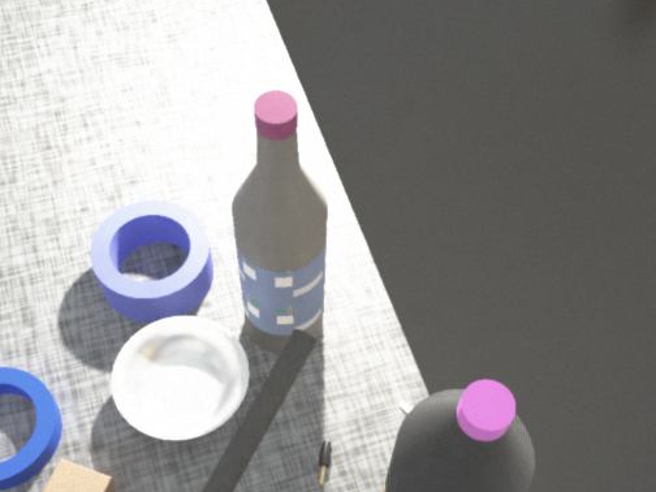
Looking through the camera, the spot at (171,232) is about 34 inches away.
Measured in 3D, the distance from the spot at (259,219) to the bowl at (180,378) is 9 inches.
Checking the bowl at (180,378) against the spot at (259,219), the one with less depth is the spot at (259,219).
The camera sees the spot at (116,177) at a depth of 37 inches.
